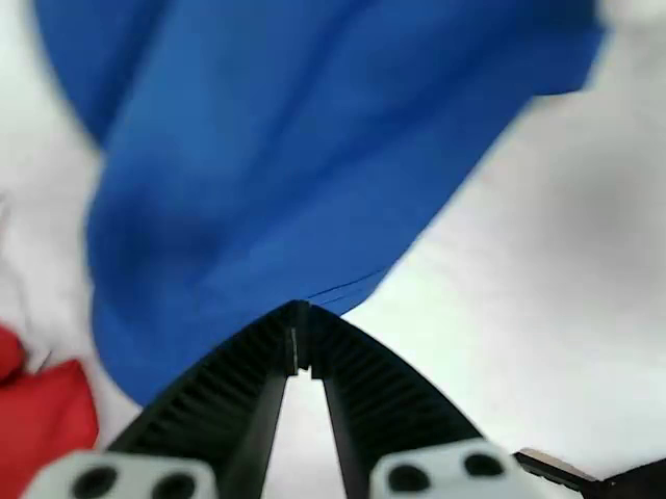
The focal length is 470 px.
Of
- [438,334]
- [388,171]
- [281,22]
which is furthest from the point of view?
[438,334]

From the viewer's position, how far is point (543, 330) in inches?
8.47

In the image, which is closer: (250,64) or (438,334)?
(250,64)

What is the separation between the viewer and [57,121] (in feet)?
0.524

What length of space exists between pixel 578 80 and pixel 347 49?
80mm

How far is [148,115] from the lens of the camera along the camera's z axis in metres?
0.158

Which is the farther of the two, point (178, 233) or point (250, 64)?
point (178, 233)

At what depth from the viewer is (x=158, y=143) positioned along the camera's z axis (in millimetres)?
163

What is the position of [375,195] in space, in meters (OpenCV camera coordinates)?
(0.016, -0.020, 0.179)

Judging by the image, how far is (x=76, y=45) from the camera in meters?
0.148

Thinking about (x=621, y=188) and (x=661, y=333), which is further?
(x=661, y=333)

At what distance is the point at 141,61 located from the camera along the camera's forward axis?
5.94 inches

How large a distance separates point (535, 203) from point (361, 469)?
13.9cm

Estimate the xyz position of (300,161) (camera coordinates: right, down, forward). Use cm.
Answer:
(-1.2, -3.2, 17.1)

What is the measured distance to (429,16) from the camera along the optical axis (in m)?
0.149

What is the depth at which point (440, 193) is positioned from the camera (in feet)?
0.591

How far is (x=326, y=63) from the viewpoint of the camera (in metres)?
0.155

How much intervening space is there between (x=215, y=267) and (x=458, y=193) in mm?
100

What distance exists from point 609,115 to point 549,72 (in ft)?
0.095

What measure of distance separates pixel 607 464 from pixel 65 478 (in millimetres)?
289

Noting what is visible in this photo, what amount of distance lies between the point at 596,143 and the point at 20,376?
245mm

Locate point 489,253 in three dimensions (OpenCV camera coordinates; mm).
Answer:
(65, 2, 194)

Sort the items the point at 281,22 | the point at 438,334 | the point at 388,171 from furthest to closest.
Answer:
the point at 438,334 → the point at 388,171 → the point at 281,22
